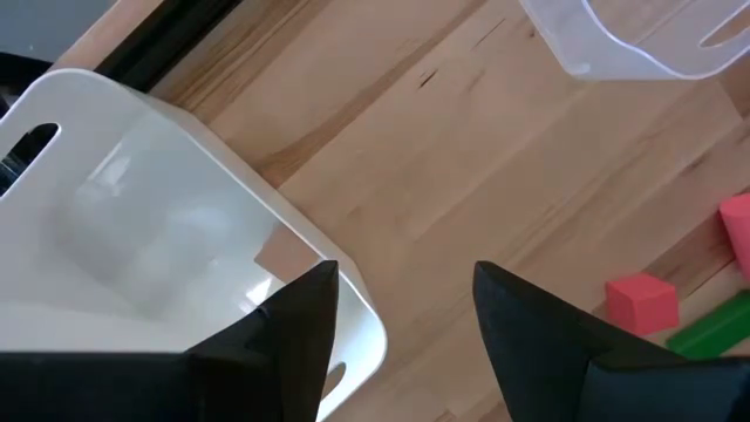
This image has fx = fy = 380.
**Question:** Suppose a hand presses on the camera-view right side of the red cube at pixel (641, 297) and shoves it sideways; will the red cube at pixel (641, 297) go toward the gripper or away from the gripper?
**Answer:** Toward the gripper.

**Question:** Would you agree or disagree with calling it a mistake to say the red cube at pixel (641, 297) is right of the gripper from the camera's view?
**Answer:** Disagree.

